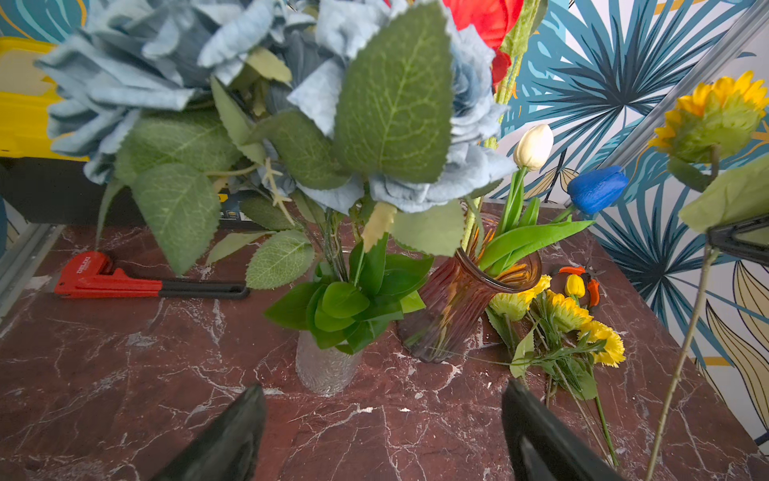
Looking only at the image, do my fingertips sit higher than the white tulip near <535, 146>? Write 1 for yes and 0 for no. 0
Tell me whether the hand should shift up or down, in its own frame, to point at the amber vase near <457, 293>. down
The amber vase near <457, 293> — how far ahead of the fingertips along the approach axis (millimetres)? roughly 185 mm
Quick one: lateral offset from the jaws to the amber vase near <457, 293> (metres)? 0.084 m to the right
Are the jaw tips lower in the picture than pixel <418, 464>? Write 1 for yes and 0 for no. 0
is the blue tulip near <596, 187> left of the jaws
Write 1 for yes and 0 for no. 0
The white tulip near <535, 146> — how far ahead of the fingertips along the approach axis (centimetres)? roughly 22.7 cm
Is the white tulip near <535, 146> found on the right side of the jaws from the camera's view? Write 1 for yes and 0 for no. 1
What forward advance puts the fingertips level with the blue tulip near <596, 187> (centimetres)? roughly 16.6 cm
